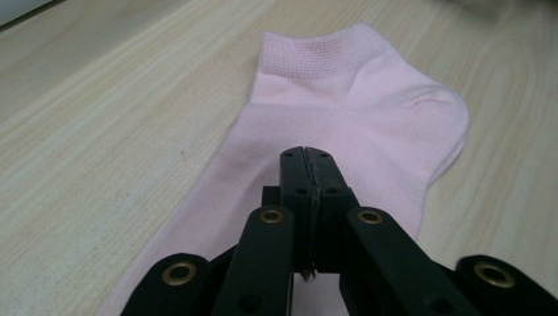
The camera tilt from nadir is 26°.
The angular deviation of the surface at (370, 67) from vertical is 67°.
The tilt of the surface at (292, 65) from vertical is 57°.
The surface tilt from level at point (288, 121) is 1°.
